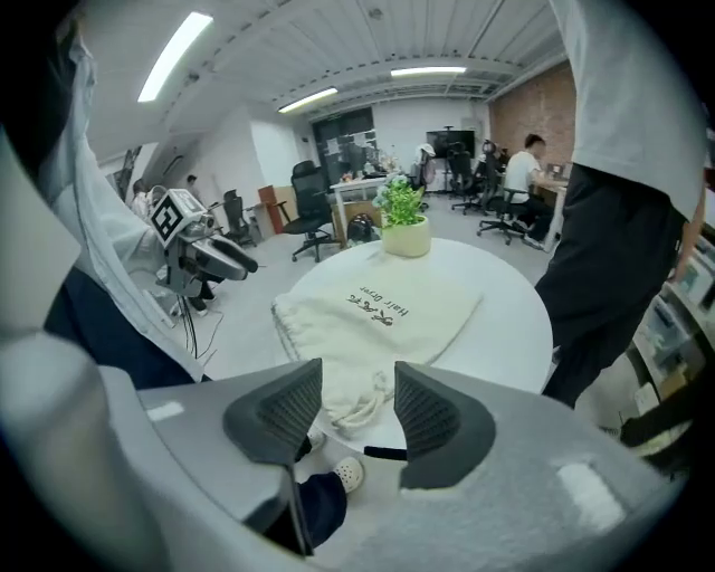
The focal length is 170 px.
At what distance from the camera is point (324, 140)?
4104 millimetres

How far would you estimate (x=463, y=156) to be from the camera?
219.5cm

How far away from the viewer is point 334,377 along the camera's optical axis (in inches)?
6.93

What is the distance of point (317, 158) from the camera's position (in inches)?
175.11

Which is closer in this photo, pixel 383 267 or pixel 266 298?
pixel 383 267

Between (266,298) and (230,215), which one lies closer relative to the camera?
(266,298)

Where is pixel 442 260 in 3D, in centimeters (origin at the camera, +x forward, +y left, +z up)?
(36.8, -20.4, 4.0)

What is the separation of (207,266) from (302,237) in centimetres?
283.5

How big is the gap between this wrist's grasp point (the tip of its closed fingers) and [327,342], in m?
0.13

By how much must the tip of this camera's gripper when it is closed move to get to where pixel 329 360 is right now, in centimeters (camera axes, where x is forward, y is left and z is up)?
(9.3, 2.7, -5.1)

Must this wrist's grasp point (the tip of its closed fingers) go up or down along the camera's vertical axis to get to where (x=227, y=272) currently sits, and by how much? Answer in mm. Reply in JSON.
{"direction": "up", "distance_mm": 62}

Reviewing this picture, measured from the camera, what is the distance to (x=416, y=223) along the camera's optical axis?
0.37 m

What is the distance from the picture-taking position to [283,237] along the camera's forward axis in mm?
3089

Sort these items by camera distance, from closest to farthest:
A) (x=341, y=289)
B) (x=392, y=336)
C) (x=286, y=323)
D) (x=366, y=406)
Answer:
(x=366, y=406), (x=392, y=336), (x=286, y=323), (x=341, y=289)

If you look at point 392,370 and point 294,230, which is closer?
point 392,370

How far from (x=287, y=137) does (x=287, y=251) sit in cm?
323.9

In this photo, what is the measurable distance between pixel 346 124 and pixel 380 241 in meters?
5.34

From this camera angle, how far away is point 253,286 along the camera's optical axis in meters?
1.78

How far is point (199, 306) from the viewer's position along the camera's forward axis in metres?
1.43

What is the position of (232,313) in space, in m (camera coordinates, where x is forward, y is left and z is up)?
(1.434, 1.207, -0.351)

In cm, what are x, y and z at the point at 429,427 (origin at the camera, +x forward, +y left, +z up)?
(6.8, -3.9, -7.9)

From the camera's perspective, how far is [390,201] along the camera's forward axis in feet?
1.35

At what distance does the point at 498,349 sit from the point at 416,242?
282 mm

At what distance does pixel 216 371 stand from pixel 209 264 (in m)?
1.26

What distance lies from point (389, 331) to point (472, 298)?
158 mm

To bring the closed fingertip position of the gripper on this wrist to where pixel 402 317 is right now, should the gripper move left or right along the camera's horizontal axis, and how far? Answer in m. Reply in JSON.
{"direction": "right", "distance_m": 0.079}

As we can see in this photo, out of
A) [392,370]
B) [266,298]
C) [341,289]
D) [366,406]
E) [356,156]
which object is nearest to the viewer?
[366,406]
